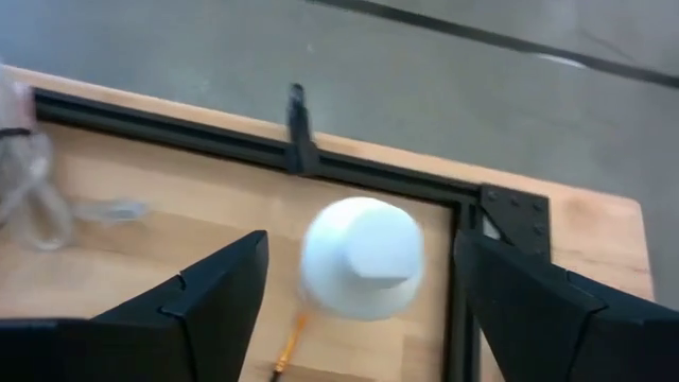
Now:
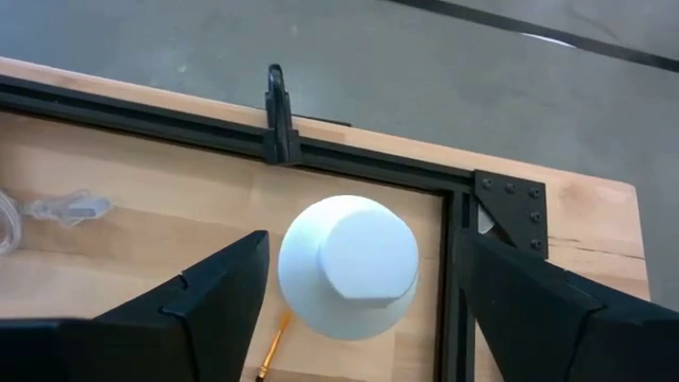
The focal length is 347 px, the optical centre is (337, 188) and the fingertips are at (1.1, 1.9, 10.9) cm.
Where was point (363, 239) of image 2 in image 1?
[378, 229]
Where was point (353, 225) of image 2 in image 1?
[367, 220]
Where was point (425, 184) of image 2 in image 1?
[435, 195]
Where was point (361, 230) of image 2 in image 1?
[375, 225]
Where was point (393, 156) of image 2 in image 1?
[404, 169]
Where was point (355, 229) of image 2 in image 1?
[370, 224]
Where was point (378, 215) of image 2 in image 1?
[389, 213]
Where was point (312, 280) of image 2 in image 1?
[334, 265]
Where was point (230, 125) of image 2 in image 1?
[256, 139]
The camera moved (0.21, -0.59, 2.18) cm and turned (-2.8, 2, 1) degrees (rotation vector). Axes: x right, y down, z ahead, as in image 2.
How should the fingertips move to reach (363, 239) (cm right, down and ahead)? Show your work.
In image 1: (378, 229)
Lens distortion: small
Corrected for the turn = (378, 229) rotated by (2.8, -2, -1) degrees = (366, 211)
Parallax in y = 211 - 239 = -28 px
Pixels from centre = 211 - 188 = 23 px
Depth = (focal length × move down - pixels from centre × move ahead) / parallax = (347 × (-0.59) - 23 × 2.18) / (-28) = (-204.73 - 50.14) / (-28) = -254.87 / (-28) = 9.1 cm
Right of the camera = (x - centre x) × depth / focal length = (363 - 337) × 9.1 / 347 = 0.7 cm
Down from the camera = (y - centre y) × depth / focal length = (239 - 188) × 9.1 / 347 = 1.3 cm
Offset = (right, down, depth) - fingertips = (0.7, 1.3, 9.1) - (1.1, 1.9, 10.9) = (-0.4, -0.6, -1.8) cm
Would closing now pinch that exact spot? maybe
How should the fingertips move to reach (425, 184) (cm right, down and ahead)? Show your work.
In image 1: (435, 195)
Lens distortion: small
Corrected for the turn = (435, 195) rotated by (2.8, -2, -1) degrees = (422, 176)
Parallax in y = 176 - 184 = -8 px, too small to triangulate
Depth by eye ≈ 26.7 cm
Right of the camera = (x - centre x) × depth / focal length = (425 - 337) × 26.7 / 347 = 6.8 cm
Down from the camera = (y - centre y) × depth / focal length = (184 - 188) × 26.7 / 347 = -0.3 cm
Offset = (right, down, depth) - fingertips = (6.8, -0.3, 26.7) - (1.1, 1.9, 10.9) = (5.7, -2.2, 15.8) cm
Would closing now pinch that exact spot? no
